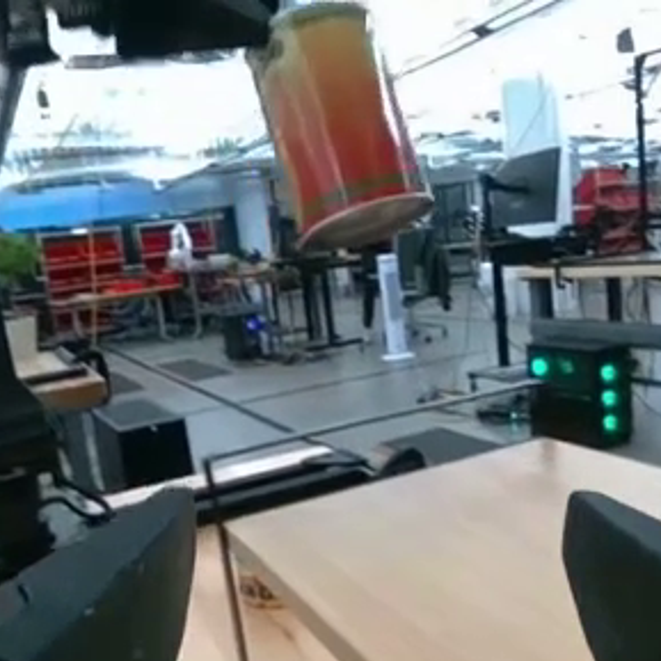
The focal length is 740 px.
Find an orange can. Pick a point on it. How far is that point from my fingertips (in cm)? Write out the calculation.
Where the fingertips would meet: pixel (381, 537), depth ≈ 10.9 cm
Orange can: pixel (323, 83), depth ≈ 33.5 cm
Ahead = object depth - fingertip depth = 33.5 - 10.9 = 22.6 cm
Right of the fingertips ≈ -0.4 cm
Down from the fingertips ≈ -16.8 cm
Straight-line distance = sqrt(ahead^2 + right^2 + down^2) = sqrt(22.6^2 + (-0.4)^2 + (-16.8)^2) = 28.2 cm
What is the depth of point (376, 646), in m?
0.233
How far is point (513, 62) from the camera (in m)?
5.238
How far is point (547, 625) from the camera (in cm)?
22.9
